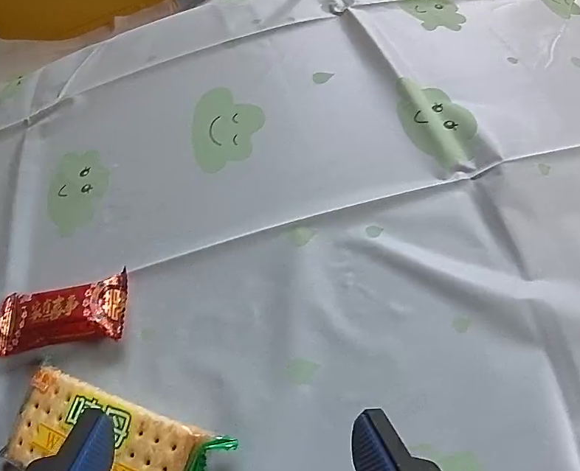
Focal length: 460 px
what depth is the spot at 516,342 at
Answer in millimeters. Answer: 173 millimeters
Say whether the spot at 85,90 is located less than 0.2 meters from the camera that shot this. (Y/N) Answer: N
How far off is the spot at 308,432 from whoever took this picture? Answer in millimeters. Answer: 166 millimeters
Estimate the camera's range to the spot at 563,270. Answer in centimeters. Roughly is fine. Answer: 19 centimeters
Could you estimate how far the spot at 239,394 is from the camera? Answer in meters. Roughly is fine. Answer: 0.18 meters
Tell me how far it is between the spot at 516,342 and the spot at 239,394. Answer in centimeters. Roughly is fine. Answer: 12 centimeters
